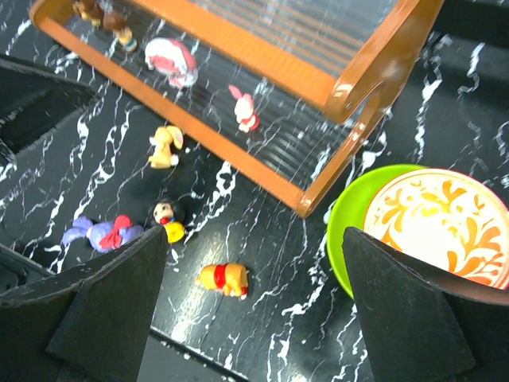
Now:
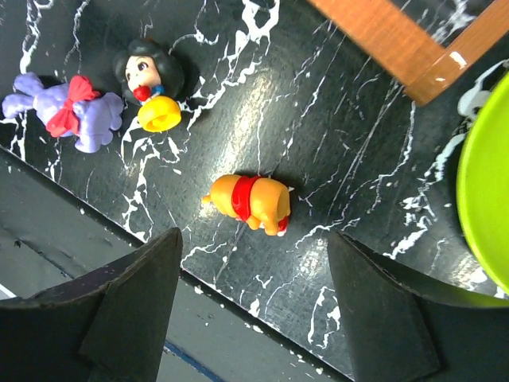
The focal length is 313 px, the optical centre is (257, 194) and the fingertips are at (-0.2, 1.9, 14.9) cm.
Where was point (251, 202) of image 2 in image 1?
[225, 275]
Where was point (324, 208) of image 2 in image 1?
[267, 281]
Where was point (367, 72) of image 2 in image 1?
[279, 207]
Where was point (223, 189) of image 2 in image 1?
[208, 269]
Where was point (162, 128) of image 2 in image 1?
[173, 240]
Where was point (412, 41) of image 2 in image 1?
[294, 191]
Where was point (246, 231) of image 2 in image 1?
[221, 303]
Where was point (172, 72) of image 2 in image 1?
[179, 211]
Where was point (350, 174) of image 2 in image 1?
[279, 259]
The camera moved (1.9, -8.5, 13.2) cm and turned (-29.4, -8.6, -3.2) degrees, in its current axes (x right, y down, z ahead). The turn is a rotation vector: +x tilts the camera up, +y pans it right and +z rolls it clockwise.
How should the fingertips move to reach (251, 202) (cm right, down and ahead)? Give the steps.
Same point in image 1: (225, 275)
Lens distortion: small
Corrected for the turn = (225, 275) rotated by (29.4, 8.6, 3.2) degrees = (273, 110)
Shift in y = 110 - 202 = -92 px
Pixels from centre = 110 - 194 = -84 px
Depth = (focal length * move down - pixels from centre * move ahead) / shift = (313 * (-8.5) - (-84) * 13.2) / (-92) = (-2660.5 - (-1108.8)) / (-92) = -1551.7 / (-92) = 16.9 cm
Right of the camera = (x - centre x) * depth / focal length = (251 - 257) * 16.9 / 313 = -0.3 cm
Down from the camera = (y - centre y) * depth / focal length = (202 - 194) * 16.9 / 313 = 0.4 cm
From the fingertips = (right, down, depth) - fingertips = (-0.3, 0.4, 16.9) - (-0.2, 1.9, 14.9) = (-0.1, -1.5, 2.0) cm
Between the fingers? no
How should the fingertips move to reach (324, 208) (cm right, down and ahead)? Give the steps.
Same point in image 1: (267, 281)
Lens distortion: small
Corrected for the turn = (267, 281) rotated by (29.4, 8.6, 3.2) degrees = (315, 118)
Shift in y = 118 - 208 = -90 px
Pixels from centre = 118 - 194 = -76 px
Depth = (focal length * move down - pixels from centre * move ahead) / shift = (313 * (-8.5) - (-76) * 13.2) / (-90) = (-2660.5 - (-1003.2)) / (-90) = -1657.3 / (-90) = 18.4 cm
Right of the camera = (x - centre x) * depth / focal length = (324 - 257) * 18.4 / 313 = 3.9 cm
Down from the camera = (y - centre y) * depth / focal length = (208 - 194) * 18.4 / 313 = 0.8 cm
From the fingertips = (right, down, depth) - fingertips = (3.9, 0.8, 18.4) - (-0.2, 1.9, 14.9) = (4.1, -1.1, 3.5) cm
Between the fingers? no
